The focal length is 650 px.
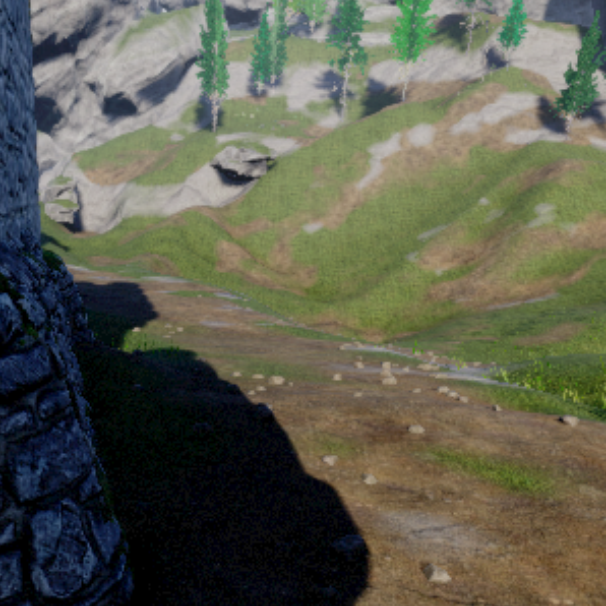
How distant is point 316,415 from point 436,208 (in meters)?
63.2

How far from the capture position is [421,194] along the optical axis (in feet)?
243

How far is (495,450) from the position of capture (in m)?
9.45

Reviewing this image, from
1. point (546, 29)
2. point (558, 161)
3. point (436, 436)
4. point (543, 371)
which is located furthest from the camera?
point (546, 29)

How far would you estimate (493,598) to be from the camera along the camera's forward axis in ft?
19.0

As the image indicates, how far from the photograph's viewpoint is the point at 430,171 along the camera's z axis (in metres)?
76.8

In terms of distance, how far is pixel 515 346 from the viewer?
38788 millimetres

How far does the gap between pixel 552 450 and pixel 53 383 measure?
7237 millimetres

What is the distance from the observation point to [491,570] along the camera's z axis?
6.28m

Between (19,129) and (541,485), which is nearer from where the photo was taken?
(541,485)

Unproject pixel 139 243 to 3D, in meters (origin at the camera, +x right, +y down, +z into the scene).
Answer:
(-15.68, -5.55, 61.65)

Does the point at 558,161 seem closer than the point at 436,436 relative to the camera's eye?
No

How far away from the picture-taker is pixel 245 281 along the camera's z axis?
193 ft

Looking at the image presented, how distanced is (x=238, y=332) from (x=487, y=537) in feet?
64.1

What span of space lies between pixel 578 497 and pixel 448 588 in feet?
9.86

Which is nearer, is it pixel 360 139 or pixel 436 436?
pixel 436 436

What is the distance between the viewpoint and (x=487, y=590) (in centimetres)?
591

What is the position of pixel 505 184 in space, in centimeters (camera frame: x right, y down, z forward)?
(1830, -1051, 7104)

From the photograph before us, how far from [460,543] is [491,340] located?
120ft

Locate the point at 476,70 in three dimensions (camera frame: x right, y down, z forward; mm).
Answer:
(19638, -27146, 92331)

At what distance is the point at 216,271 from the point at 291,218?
48.3 feet

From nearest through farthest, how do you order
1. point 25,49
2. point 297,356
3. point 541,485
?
point 541,485, point 25,49, point 297,356

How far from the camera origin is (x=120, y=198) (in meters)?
76.1
